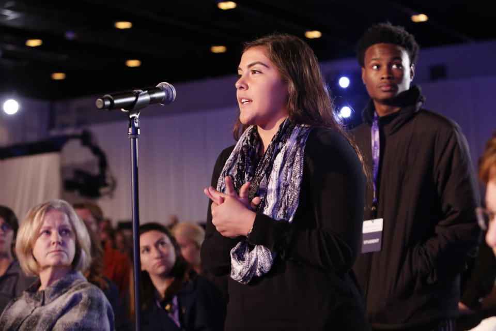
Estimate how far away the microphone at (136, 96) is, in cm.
186.8
